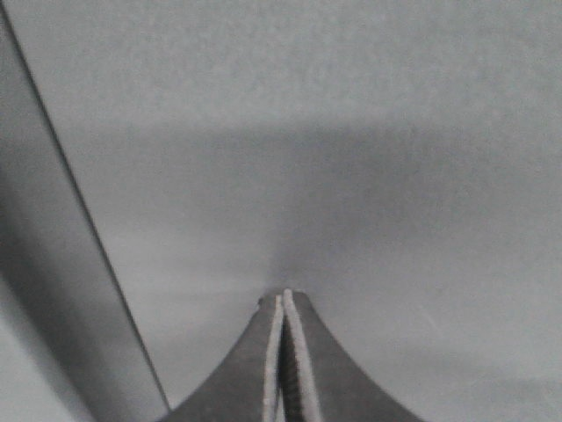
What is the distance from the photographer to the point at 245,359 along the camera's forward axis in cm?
8.0

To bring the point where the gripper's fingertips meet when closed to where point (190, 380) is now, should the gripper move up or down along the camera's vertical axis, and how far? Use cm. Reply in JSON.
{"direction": "down", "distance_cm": 2.5}

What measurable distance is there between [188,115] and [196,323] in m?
0.063

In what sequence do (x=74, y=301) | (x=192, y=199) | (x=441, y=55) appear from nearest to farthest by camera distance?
(x=441, y=55) < (x=192, y=199) < (x=74, y=301)

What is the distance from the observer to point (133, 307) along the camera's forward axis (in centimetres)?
12.2

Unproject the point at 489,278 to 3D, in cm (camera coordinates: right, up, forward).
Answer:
(5.2, -1.9, 10.9)

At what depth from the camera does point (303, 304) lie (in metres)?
0.103

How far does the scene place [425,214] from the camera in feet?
0.328

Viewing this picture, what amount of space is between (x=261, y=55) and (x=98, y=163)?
0.145ft

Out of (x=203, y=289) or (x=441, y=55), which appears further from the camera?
(x=203, y=289)

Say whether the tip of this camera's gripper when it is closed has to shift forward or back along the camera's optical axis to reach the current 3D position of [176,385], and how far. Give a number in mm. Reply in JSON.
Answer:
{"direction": "forward", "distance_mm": 24}

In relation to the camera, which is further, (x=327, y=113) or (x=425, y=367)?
(x=425, y=367)

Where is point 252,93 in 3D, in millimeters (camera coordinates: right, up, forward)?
(-6, 22, 86)

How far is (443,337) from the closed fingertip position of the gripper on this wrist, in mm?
44

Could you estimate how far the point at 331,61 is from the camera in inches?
3.21

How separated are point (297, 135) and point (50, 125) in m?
0.053

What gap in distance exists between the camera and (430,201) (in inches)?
3.85

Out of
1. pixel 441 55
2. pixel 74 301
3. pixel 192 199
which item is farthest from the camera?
pixel 74 301

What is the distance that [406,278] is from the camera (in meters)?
0.111

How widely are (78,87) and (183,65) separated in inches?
0.88

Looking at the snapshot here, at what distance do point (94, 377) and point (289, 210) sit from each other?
0.297ft

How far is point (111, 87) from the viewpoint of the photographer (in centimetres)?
8.7

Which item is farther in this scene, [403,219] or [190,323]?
[190,323]

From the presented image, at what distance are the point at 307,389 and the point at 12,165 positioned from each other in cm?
8.0

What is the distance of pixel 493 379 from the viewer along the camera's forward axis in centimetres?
13.1

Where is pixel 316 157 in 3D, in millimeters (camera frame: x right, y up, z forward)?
(7, 10, 93)

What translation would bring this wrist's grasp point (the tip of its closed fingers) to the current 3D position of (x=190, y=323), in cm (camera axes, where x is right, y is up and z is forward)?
(-2.8, -0.3, 0.7)
